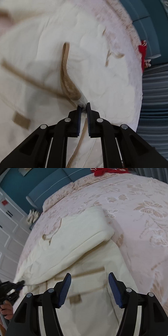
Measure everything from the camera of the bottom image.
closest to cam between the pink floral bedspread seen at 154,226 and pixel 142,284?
I'd say pixel 142,284.

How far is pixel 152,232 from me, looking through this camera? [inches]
Approximately 6.2 inches.

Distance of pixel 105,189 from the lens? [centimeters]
Around 47.8 centimeters.

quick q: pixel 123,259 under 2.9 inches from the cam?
No

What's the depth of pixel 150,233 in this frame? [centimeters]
That's 16.0 centimeters.

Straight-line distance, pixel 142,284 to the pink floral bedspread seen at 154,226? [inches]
6.9 inches or so.

